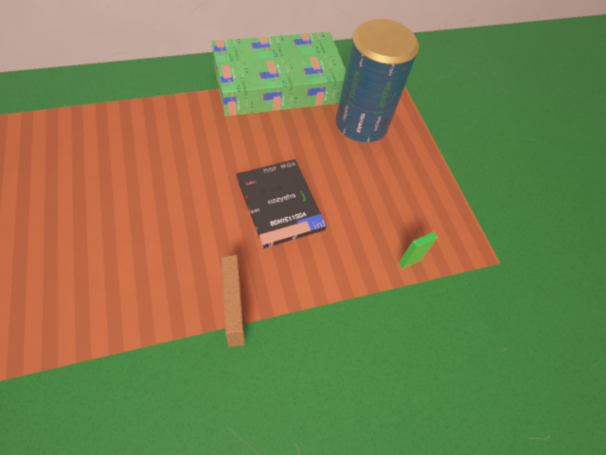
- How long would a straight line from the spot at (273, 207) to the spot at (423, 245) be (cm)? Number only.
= 15.4
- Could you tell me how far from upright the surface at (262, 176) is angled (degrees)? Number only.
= 90
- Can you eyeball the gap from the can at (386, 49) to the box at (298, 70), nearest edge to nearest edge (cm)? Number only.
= 0.7
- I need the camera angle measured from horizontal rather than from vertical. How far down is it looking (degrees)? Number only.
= 59
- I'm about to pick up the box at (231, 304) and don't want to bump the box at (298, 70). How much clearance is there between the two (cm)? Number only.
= 20.6
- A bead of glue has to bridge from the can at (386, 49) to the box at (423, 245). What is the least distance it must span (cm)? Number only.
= 14.9
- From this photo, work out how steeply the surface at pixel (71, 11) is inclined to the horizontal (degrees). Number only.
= 90
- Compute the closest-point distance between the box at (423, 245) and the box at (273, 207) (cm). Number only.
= 8.1
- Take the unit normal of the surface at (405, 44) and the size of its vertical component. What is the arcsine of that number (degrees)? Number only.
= 90
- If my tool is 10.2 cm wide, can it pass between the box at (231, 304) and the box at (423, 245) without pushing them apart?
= yes
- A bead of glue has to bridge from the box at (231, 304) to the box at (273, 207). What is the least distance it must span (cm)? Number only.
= 3.5
